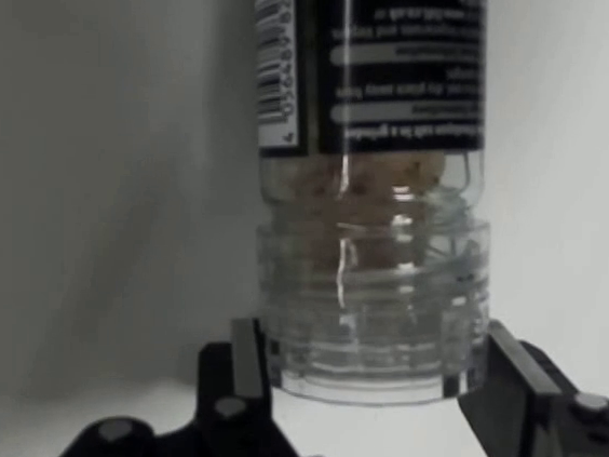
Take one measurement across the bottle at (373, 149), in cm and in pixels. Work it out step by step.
Real size ≈ 3.9 cm
Endpoints: (258, 149), (482, 149)
Apparent size = 482 - 258 = 224 px
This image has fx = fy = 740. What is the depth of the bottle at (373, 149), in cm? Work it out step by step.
Distance = focal length * real size / apparent size = 740 * 3.9 / 224 = 12.9 cm
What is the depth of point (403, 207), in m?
0.13
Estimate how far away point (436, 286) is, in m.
0.13
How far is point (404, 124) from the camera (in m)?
0.12
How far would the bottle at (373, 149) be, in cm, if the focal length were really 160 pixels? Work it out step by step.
Distance = focal length * real size / apparent size = 160 * 3.9 / 224 = 2.8 cm
